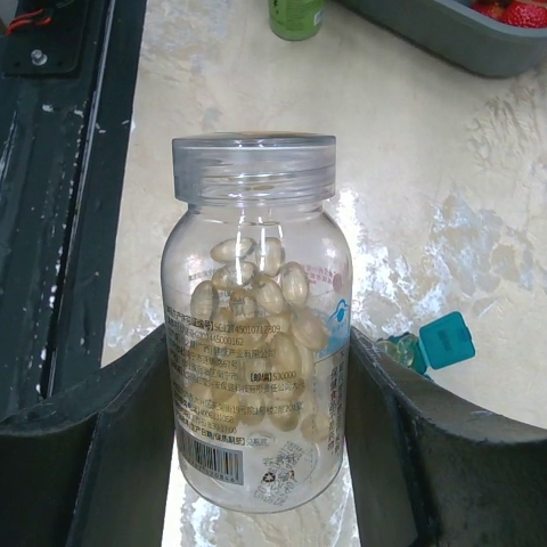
1. Ignore everything else; how wide is the small round jar at (258, 268)?
My estimate is 4.6 centimetres.
2. What's the physical length of the small round jar at (258, 268)?
Estimated 9.3 centimetres.
3. Is the small round jar at (258, 268) or is the dark green tray the farther one from the camera?
The more distant is the dark green tray.
